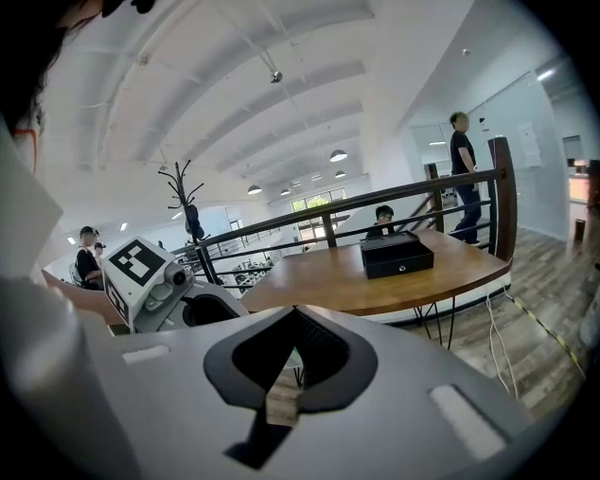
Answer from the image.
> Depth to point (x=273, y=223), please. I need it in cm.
109
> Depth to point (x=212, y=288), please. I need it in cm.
18
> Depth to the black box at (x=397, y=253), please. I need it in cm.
52
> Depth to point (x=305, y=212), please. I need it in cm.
100
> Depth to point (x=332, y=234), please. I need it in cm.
100
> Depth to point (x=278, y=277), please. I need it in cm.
70
